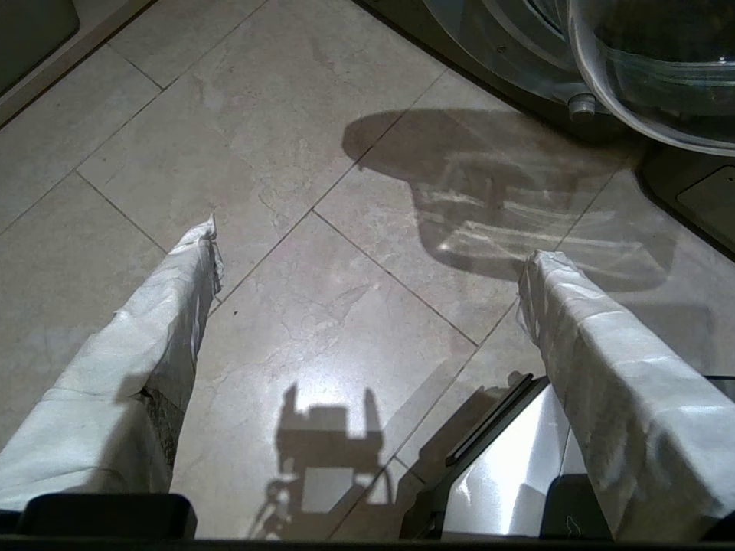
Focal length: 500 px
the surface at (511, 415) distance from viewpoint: 0.513 meters
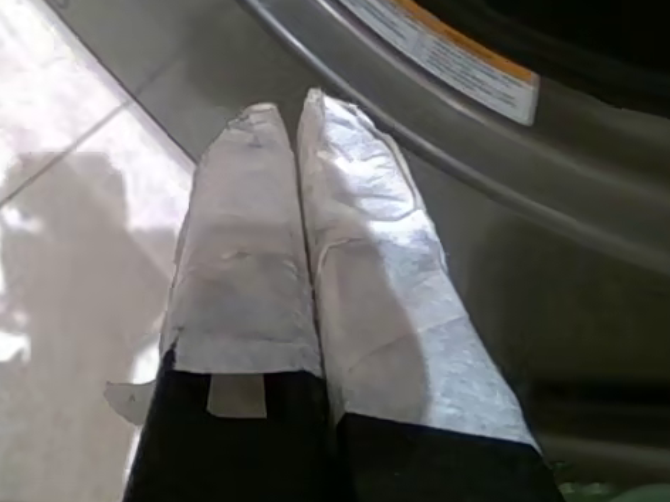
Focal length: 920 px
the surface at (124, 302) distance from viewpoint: 0.754 meters
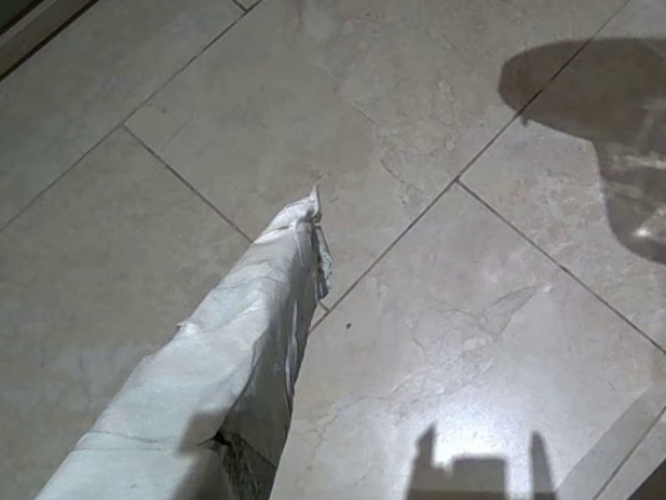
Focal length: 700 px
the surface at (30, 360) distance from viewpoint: 0.847 meters
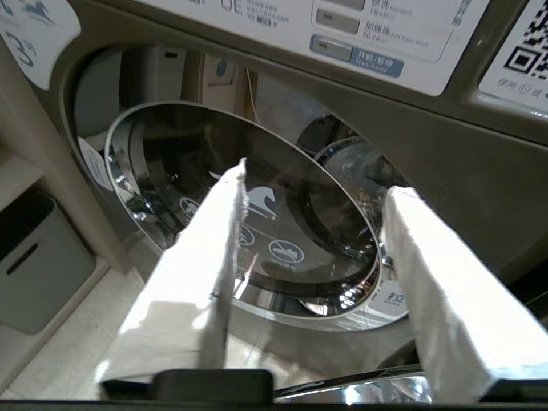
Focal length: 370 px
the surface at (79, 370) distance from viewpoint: 0.964 meters
